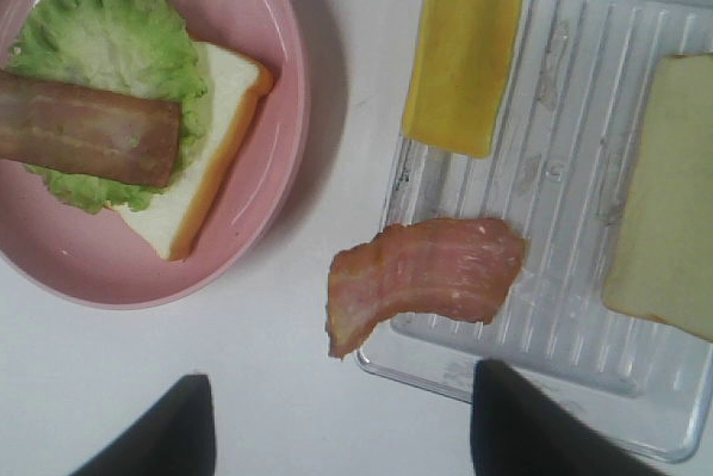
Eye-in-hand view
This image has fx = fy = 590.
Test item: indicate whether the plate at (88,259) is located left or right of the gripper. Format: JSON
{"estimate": "left"}
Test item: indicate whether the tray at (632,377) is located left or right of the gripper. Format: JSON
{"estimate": "right"}
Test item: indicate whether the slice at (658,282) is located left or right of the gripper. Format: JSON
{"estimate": "right"}
